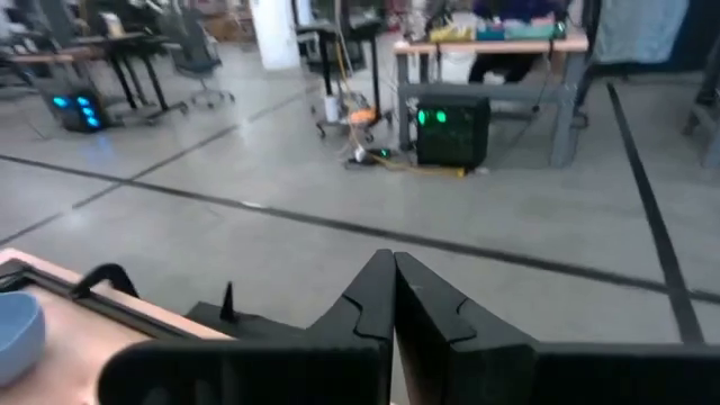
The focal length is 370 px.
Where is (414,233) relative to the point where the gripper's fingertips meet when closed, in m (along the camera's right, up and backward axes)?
(0.309, -0.156, -2.033)

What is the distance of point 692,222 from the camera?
1.978 metres

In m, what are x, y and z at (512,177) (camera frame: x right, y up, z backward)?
(1.084, 0.188, -2.594)

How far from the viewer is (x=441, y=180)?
2.644 m

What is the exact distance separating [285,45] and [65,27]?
2797 millimetres

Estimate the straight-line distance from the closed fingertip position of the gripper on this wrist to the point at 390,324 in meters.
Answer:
0.045

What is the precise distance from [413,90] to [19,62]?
193.03 inches

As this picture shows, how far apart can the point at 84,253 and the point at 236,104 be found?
3024mm

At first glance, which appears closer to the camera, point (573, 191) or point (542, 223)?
point (542, 223)

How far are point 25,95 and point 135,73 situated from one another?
2054mm

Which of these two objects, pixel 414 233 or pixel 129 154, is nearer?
pixel 414 233

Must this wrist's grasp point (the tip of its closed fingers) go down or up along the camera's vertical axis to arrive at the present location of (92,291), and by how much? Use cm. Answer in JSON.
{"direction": "down", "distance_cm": 12.3}

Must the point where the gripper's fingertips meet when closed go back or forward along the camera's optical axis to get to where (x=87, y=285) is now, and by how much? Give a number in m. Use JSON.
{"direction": "forward", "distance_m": 0.471}

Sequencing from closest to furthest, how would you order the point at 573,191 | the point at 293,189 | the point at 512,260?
the point at 512,260, the point at 573,191, the point at 293,189

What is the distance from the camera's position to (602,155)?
2752 millimetres

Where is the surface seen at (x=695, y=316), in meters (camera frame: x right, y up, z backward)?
(1.355, -0.456, -1.464)

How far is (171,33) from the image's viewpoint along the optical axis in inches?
180.59

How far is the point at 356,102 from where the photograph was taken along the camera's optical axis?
3.689 m

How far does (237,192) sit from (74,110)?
2.946 metres

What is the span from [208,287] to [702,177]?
10.195 feet

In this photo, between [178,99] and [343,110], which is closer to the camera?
[343,110]

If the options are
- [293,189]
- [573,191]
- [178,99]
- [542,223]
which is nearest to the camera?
[542,223]

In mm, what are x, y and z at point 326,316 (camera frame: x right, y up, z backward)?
(-6, -21, -67)

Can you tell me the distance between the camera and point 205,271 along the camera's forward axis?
2000 millimetres

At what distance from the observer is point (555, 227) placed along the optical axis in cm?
205.4

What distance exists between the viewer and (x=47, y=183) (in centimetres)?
316.1

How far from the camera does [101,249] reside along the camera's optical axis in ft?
7.427
